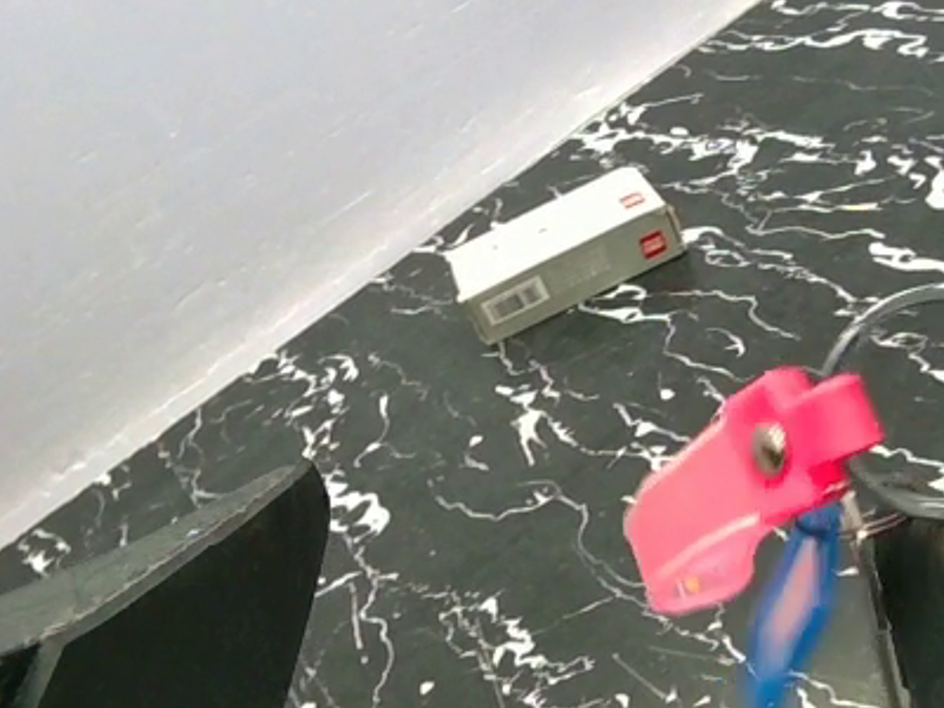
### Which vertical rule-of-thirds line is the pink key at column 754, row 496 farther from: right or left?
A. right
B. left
B.

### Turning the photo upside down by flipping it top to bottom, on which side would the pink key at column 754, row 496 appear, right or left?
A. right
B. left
A.

